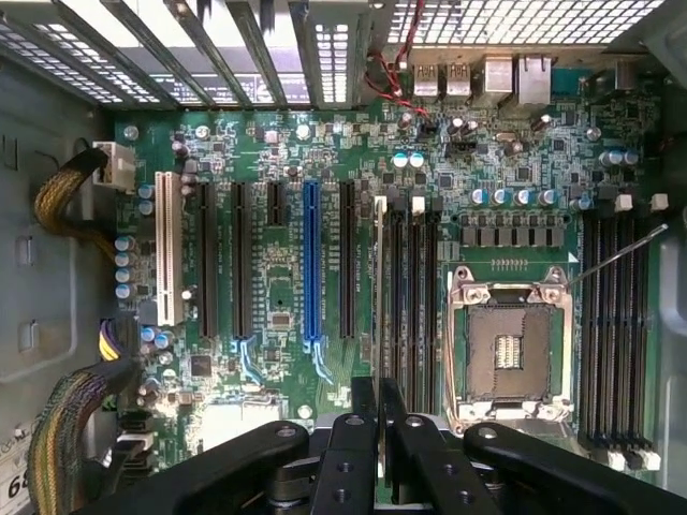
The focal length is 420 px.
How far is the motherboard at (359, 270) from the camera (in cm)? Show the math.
Actual span: about 31.4 cm
Endpoints: (117, 270), (655, 270)
Apparent span = 655 - 117 = 538 px
Depth = focal length * actual span / apparent span = 420 * 31.4 / 538 = 24.5 cm
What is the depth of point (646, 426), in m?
0.25
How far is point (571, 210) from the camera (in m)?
0.25
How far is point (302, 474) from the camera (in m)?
0.10
